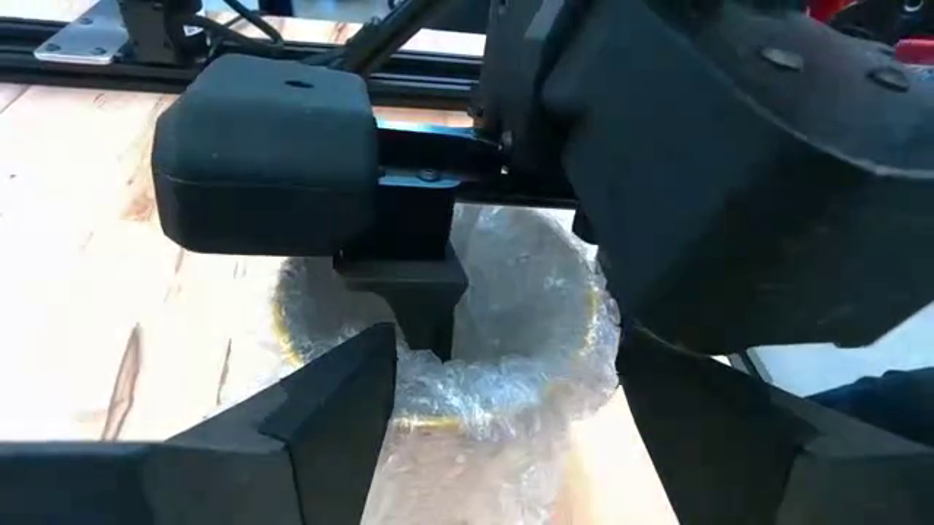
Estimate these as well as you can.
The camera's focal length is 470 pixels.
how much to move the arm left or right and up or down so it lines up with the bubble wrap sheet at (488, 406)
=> 0.6 centimetres to the left, then 0.7 centimetres down
